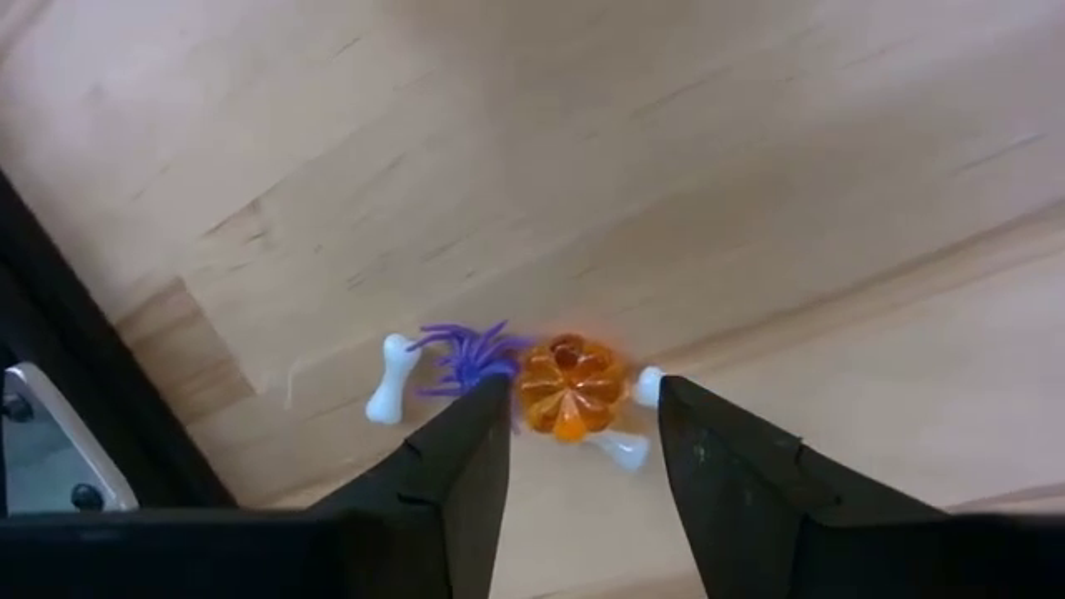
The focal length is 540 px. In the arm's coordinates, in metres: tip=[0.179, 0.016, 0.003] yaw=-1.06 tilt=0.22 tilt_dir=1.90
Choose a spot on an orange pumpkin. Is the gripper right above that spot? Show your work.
Orange pumpkin: at (568, 385)
Going straight down, the gripper lands at: (592, 380)
Offset right in the image ≈ -0.005 m
Offset up in the image ≈ -0.001 m
Image right, in the arm's axes = (cos(yaw), sin(yaw)) = (cos(-1.06), sin(-1.06)) = (0.489, -0.872)
Image up, in the arm's axes = (-sin(yaw), cos(yaw)) = (0.872, 0.489)
Move = offset right · image right + offset up · image up = -0.005 · (0.489, -0.872) + (-0.001) · (0.872, 0.489) = (-0.003, 0.004) m
New position = tip + move = (0.179, 0.016) + (-0.003, 0.004) = (0.176, 0.020) m
Distance to move = √((-0.003)² + 0.004²) = 0.005 m
Lined up (within 0.02 m)? 0.005 < 0.02, so yes
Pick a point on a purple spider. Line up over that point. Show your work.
Purple spider: at (466, 353)
Going straight down, the gripper lands at: (592, 380)
Offset right in the image ≈ -0.033 m
Offset up in the image ≈ -0.001 m
Image right, in the arm's axes = (cos(yaw), sin(yaw)) = (cos(-1.06), sin(-1.06)) = (0.489, -0.872)
Image up, in the arm's axes = (-sin(yaw), cos(yaw)) = (0.872, 0.489)
Move = offset right · image right + offset up · image up = -0.033 · (0.489, -0.872) + (-0.001) · (0.872, 0.489) = (-0.017, 0.028) m
New position = tip + move = (0.179, 0.016) + (-0.017, 0.028) = (0.162, 0.044) m
Distance to move = √((-0.017)² + 0.028²) = 0.033 m
Lined up already (within 0.02 m)? 0.033 ≥ 0.02, so no
